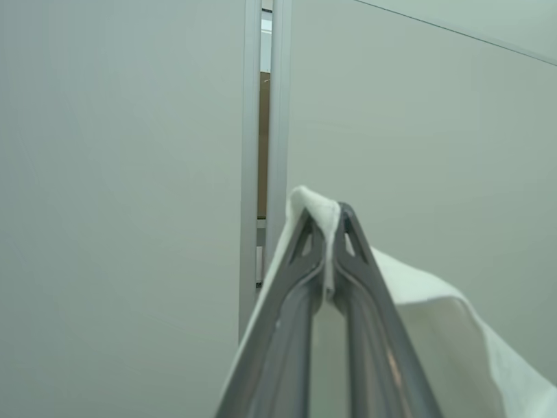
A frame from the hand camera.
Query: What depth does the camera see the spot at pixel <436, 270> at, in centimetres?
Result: 79.0 centimetres
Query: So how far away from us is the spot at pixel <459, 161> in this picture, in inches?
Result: 31.8 inches
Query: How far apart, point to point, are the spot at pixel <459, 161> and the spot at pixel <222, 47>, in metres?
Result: 0.628 metres
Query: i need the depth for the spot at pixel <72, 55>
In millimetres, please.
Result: 563 millimetres
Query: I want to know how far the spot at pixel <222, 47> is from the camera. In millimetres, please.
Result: 632 millimetres
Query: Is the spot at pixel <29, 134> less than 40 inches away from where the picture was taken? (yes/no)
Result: yes
